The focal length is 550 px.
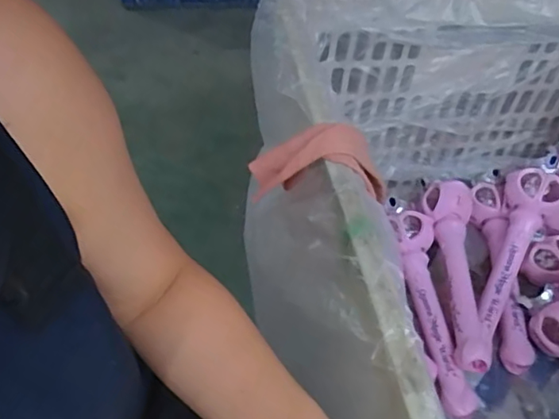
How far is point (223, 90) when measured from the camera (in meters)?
1.684

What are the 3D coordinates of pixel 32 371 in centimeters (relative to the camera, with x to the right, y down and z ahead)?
(-10.4, 6.8, 23.5)

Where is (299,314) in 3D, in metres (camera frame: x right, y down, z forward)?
(0.018, 0.096, 0.504)

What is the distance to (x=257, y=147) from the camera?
1.522 m

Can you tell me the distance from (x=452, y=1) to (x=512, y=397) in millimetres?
576

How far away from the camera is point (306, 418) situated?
351mm

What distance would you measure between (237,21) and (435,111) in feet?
3.798

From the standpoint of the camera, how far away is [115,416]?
32.6 centimetres

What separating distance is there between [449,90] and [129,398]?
0.708 metres

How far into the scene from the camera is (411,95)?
0.870 meters

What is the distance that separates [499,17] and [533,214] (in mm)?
312

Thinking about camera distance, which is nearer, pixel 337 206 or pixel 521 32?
pixel 337 206

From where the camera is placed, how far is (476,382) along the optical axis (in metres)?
0.822

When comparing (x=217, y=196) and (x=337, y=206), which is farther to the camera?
(x=217, y=196)

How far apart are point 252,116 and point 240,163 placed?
0.203 metres

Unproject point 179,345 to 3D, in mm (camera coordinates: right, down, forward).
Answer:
(-68, 93, 379)

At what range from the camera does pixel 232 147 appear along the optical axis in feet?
5.005

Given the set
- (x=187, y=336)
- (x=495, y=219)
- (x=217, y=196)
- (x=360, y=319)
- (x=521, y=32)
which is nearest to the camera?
(x=187, y=336)

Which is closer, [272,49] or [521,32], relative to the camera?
[272,49]

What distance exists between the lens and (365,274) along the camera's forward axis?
0.448 meters

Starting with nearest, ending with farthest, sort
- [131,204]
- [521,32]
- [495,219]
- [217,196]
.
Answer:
[131,204] → [521,32] → [495,219] → [217,196]

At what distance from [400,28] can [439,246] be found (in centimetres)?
36.3

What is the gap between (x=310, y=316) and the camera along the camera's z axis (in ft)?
1.615
